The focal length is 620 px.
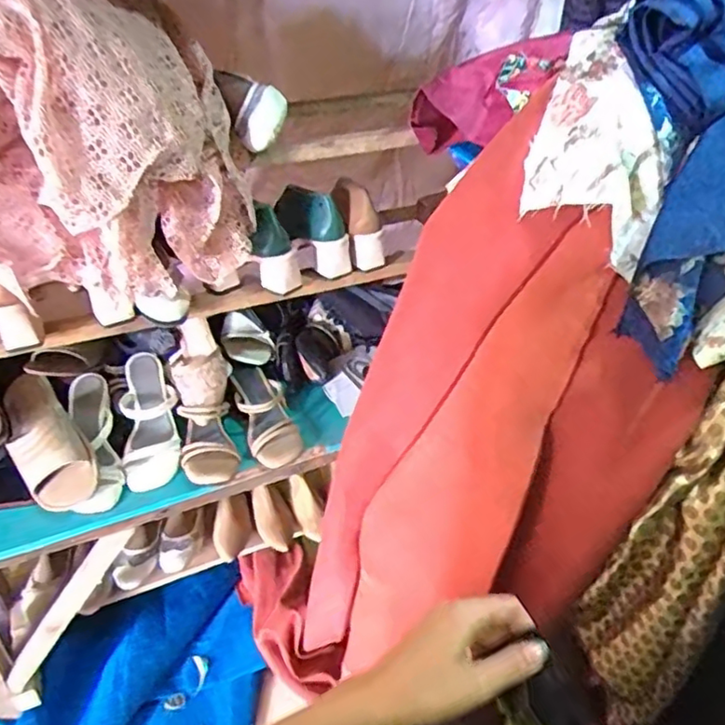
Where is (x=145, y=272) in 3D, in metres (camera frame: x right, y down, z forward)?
(-0.255, -0.106, 0.726)

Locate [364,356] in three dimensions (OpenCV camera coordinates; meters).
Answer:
(0.004, -0.011, 1.095)

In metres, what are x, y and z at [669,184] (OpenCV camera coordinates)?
(0.339, -0.196, 0.680)

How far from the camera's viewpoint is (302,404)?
1072 mm

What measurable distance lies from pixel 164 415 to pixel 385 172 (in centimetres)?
76.8

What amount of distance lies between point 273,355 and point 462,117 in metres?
0.51

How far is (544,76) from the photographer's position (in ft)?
2.63

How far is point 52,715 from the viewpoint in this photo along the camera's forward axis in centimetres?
115.3

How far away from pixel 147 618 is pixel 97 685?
14.7 cm

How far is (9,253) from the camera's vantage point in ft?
2.39

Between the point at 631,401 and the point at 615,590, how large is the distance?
29.6 centimetres

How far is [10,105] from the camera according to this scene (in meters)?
0.62

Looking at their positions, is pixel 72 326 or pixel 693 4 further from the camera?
pixel 72 326

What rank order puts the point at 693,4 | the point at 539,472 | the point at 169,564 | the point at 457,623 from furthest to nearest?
the point at 169,564
the point at 539,472
the point at 693,4
the point at 457,623

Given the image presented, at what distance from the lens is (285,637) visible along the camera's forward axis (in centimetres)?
126.3

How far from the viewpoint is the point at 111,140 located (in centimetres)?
63.6

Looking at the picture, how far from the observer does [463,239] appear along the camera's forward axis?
80.0 cm

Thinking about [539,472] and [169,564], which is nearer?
[539,472]

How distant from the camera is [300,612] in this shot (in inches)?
49.06

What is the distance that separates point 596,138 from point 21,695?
1218 millimetres

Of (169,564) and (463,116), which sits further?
(169,564)

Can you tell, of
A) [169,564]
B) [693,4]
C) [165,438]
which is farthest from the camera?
[169,564]

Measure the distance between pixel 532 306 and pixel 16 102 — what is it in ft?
1.93
